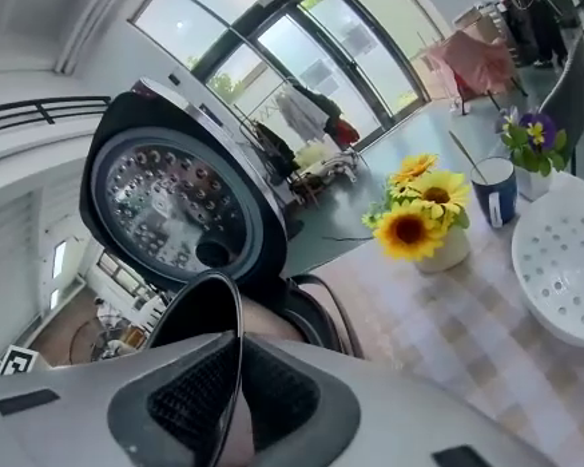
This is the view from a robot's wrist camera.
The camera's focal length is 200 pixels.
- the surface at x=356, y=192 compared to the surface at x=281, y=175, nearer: the surface at x=356, y=192
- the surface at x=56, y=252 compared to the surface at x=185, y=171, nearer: the surface at x=185, y=171
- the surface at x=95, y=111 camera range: 6.1 feet
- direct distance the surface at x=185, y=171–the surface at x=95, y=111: 12.1 feet
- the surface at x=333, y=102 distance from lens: 8.0 feet
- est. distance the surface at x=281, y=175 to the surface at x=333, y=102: 4.0 feet
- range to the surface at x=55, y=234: 6.0 feet
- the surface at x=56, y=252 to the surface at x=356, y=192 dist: 13.8 feet
